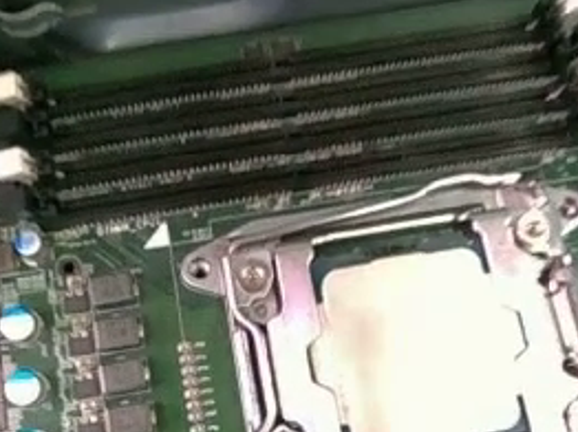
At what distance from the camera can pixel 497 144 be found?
0.23 meters

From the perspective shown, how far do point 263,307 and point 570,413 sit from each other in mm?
74

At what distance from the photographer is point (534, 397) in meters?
0.21

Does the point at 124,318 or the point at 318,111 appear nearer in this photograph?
the point at 124,318

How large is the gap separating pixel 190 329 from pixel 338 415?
0.132 feet

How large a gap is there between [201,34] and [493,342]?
0.356 feet

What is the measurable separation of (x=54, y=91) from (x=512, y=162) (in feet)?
0.40

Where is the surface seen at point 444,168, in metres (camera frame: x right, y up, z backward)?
(0.039, 0.012, -0.228)

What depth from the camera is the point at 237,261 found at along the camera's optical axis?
214mm

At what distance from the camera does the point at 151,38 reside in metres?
0.23

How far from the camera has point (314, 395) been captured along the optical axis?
20.6 centimetres

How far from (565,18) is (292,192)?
0.271ft

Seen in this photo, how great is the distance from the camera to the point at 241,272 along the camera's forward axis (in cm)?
21.2

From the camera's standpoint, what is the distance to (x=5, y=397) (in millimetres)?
206

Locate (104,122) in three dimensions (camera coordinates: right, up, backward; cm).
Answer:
(-4.8, 2.4, -22.3)

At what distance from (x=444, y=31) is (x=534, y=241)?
61mm

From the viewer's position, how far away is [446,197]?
8.85 inches

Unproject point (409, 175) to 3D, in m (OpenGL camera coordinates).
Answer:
(0.030, 0.011, -0.227)

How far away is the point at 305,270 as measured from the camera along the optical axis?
0.698 feet

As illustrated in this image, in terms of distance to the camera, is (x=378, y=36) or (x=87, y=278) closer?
(x=87, y=278)
